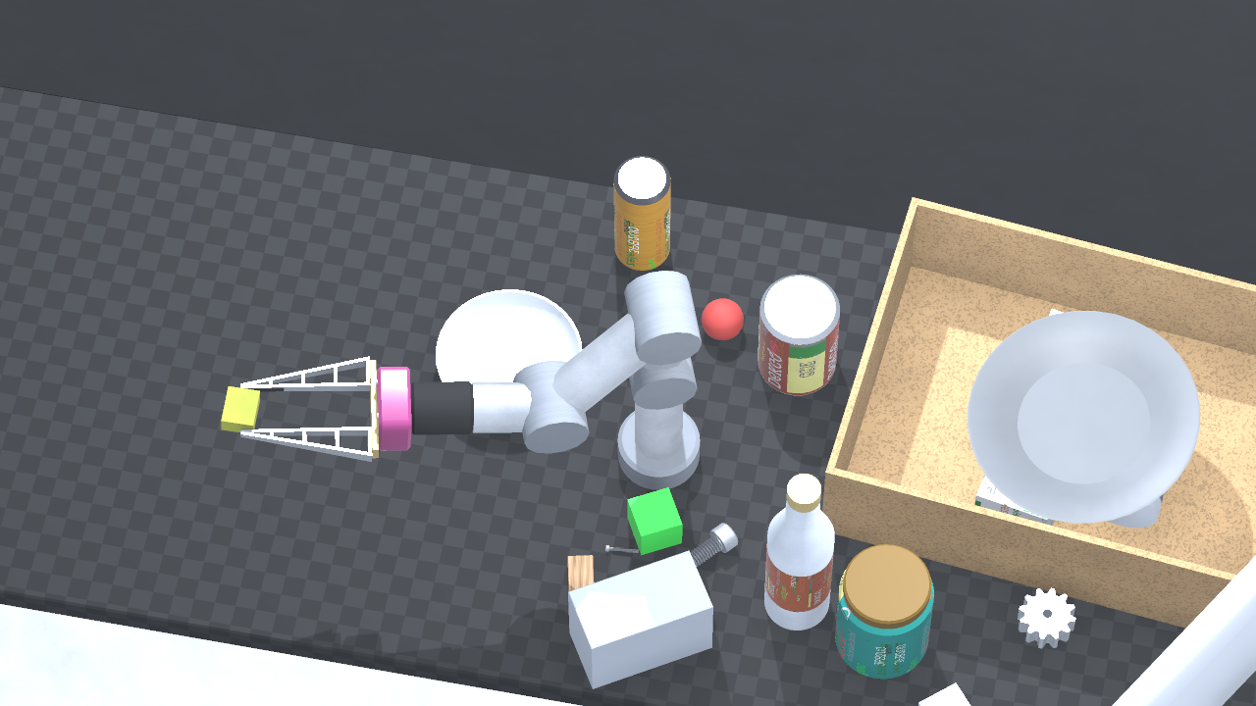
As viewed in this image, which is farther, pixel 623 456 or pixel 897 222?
pixel 897 222

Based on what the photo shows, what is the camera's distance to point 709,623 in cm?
419.6

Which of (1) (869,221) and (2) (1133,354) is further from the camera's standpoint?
(1) (869,221)

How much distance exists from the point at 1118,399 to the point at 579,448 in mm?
504

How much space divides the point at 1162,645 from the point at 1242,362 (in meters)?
0.306

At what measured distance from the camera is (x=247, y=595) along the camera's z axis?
4.273 metres

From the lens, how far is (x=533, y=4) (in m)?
4.813

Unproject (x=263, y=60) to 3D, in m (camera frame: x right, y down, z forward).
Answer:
(-0.394, -0.316, 5.018)

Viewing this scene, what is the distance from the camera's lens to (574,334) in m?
4.367

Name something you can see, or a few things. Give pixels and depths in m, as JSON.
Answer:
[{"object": "block", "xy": [654, 521], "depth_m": 4.263}, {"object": "ball", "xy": [722, 319], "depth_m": 4.365}]

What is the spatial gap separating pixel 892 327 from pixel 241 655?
3.473ft

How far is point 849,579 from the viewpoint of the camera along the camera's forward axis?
4146 millimetres

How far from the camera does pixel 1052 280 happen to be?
14.356 feet

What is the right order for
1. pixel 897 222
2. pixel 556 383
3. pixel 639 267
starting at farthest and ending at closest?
pixel 897 222 > pixel 639 267 > pixel 556 383

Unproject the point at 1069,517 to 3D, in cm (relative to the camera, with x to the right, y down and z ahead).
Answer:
(40.0, 14.9, 420.8)

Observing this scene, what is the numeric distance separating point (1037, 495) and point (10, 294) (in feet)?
3.276

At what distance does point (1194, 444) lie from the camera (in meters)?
4.222

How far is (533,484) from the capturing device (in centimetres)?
432.6
